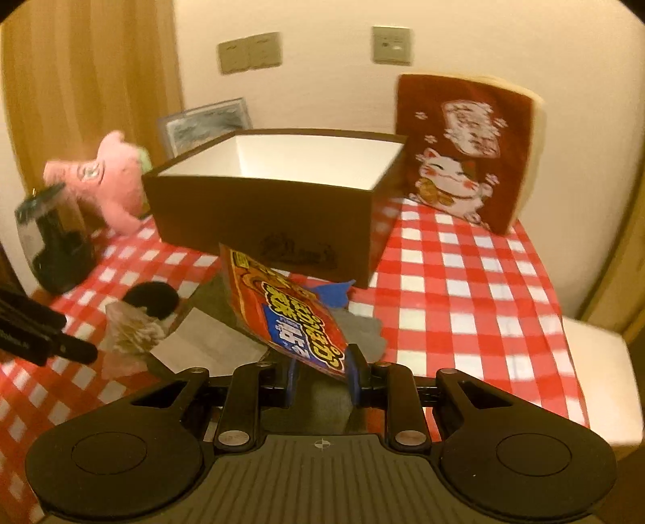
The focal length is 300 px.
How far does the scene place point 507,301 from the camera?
0.30m

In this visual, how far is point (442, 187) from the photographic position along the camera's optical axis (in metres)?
0.44

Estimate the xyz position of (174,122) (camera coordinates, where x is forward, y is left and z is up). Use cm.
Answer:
(54.9, 32.5, 34.8)

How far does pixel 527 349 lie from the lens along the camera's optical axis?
0.809 ft

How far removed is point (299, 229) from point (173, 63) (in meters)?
0.69

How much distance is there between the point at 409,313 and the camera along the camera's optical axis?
30.5cm

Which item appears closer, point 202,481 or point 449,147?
point 202,481

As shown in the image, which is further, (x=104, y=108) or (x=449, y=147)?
(x=104, y=108)

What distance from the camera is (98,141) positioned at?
451 mm

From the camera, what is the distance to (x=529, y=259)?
0.36 meters

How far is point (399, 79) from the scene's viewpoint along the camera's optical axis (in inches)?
15.43

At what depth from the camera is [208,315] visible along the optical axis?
0.26 m

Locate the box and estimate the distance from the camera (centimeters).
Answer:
(262, 209), 31.8 centimeters

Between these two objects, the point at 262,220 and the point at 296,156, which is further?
the point at 296,156

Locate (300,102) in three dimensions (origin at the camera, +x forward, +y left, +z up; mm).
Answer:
(624, 46, 416)

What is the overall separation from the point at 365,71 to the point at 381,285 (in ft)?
1.66

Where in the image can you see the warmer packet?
(282, 306)

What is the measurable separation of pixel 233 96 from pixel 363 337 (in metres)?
0.71

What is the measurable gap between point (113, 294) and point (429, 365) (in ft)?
1.32
